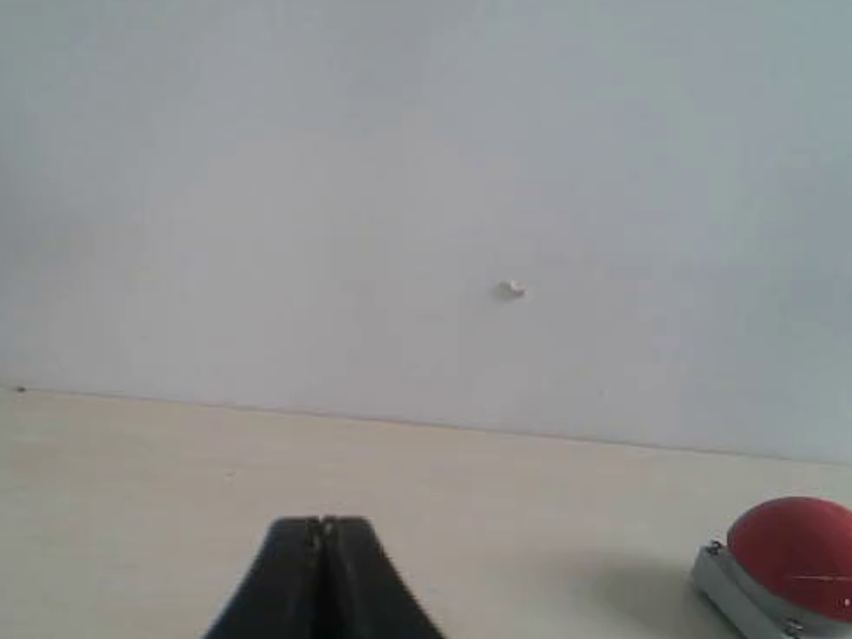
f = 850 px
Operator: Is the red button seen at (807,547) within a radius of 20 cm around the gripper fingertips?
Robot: Nope
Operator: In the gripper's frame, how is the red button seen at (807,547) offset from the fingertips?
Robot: 26.1 cm right, 18.8 cm down, 29.5 cm forward
